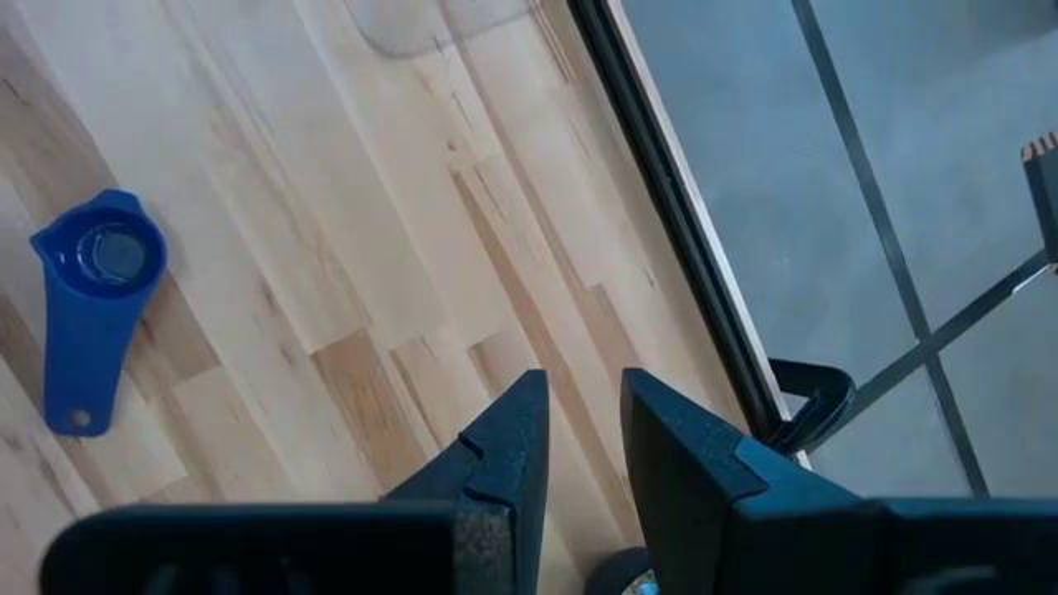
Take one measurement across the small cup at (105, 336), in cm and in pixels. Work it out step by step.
Physical size ≈ 12.3 cm
Edges: (94, 197), (112, 422)
Apparent size = sqrt((112 - 94)^2 + (422 - 197)^2) = 226 px
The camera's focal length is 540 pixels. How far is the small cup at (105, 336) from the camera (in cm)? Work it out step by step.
Distance = focal length * physical size / apparent size = 540 * 12.3 / 226 = 29.4 cm
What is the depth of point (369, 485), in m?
0.35
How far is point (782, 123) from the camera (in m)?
1.60
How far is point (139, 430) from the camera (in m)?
0.30
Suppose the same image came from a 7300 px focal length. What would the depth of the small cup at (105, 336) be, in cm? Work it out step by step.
Distance = focal length * physical size / apparent size = 7300 * 12.3 / 226 = 397.3 cm
